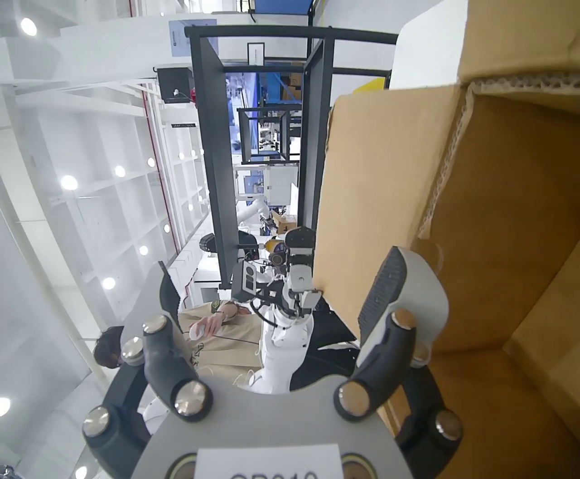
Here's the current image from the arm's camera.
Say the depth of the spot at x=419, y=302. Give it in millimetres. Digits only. 74
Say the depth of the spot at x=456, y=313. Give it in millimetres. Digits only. 182
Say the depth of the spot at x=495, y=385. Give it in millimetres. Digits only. 184
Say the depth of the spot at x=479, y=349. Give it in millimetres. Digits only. 212
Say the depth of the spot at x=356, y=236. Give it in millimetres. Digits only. 216
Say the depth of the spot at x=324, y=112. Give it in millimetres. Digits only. 596
